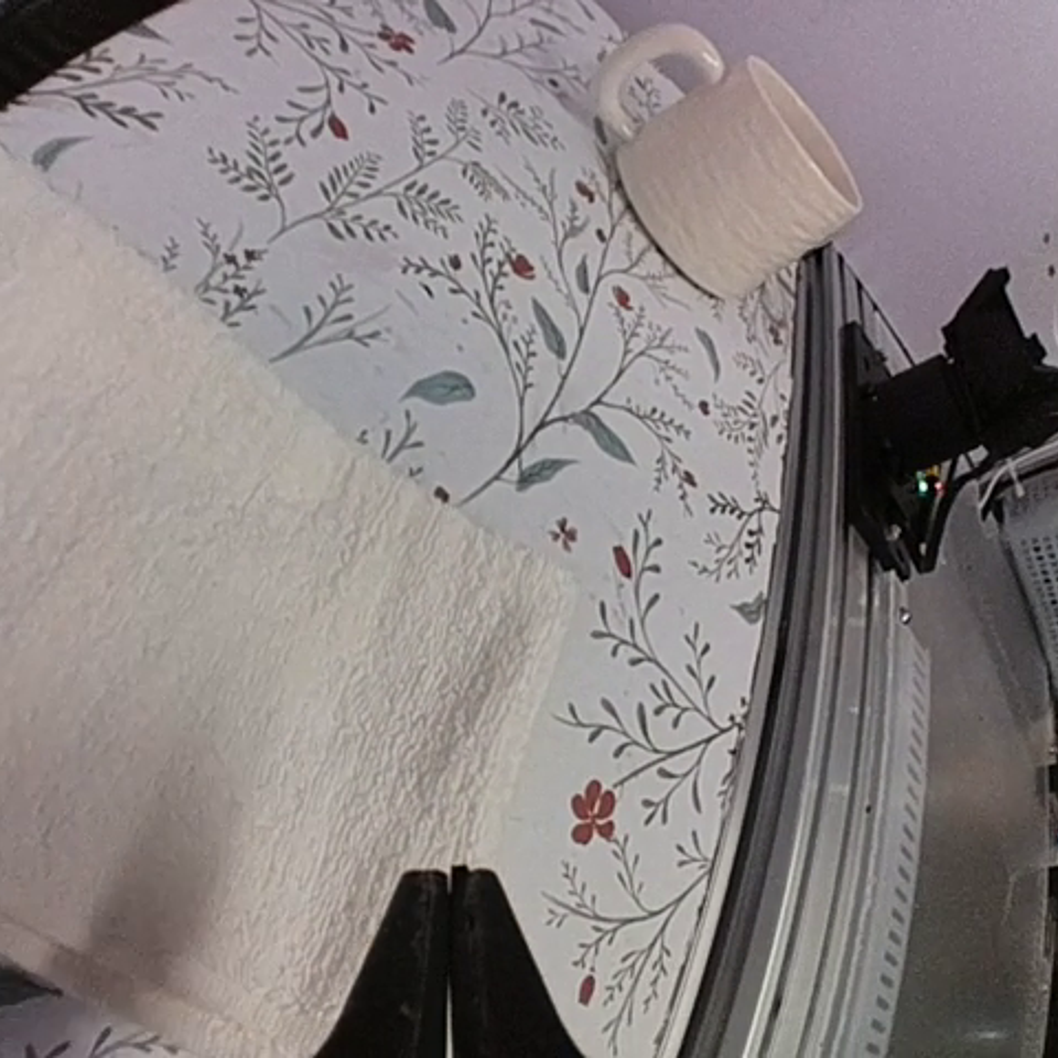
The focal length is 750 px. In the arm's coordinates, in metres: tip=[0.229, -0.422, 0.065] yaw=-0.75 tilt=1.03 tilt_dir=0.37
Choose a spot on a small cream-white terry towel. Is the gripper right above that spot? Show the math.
Small cream-white terry towel: pixel (124, 662)
Where the gripper would land: (292, 879)
Gap right in the image ≈ -0.037 m
Gap up in the image ≈ 0.037 m
Image right, in the arm's axes = (cos(yaw), sin(yaw)) = (cos(-0.75), sin(-0.75)) = (0.732, -0.682)
Image up, in the arm's axes = (-sin(yaw), cos(yaw)) = (0.682, 0.732)
Move = gap right × image right + gap up × image up = -0.037 × (0.732, -0.682) + 0.037 × (0.682, 0.732) = (-0.002, 0.052) m
New position = tip + move = (0.229, -0.422) + (-0.002, 0.052) = (0.227, -0.370) m
Distance to move = √((-0.002)² + 0.052²) = 0.052 m
Lined up (within 0.02 m)? 0.052 ≥ 0.02, so no
